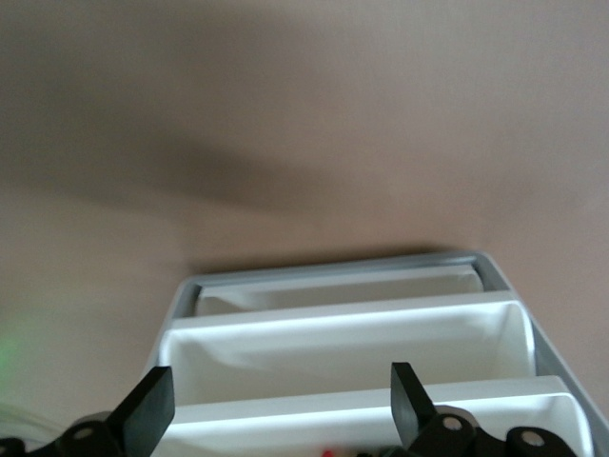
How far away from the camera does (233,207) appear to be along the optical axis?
0.316 meters

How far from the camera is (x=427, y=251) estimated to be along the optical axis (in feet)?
1.123

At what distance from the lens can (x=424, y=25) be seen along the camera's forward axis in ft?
0.775

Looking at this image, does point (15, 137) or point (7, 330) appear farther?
point (7, 330)

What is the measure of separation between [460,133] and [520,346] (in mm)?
158

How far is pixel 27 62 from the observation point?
0.821 ft

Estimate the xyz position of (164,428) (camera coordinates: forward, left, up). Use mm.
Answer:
(141, 55, -75)

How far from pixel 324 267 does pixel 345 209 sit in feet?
0.200

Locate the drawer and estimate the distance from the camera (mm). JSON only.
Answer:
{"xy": [362, 418], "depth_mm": 212}

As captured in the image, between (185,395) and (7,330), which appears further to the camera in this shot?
(7,330)

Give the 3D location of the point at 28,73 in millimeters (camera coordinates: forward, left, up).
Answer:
(255, 194, 111)

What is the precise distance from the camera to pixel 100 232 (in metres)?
0.332

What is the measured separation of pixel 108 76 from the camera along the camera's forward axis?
0.255 metres

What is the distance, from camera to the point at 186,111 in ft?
0.884

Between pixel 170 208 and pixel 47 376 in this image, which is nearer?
pixel 170 208

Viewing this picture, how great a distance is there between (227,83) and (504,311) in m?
0.252

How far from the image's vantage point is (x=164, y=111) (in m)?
0.270

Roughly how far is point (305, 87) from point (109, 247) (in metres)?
0.231
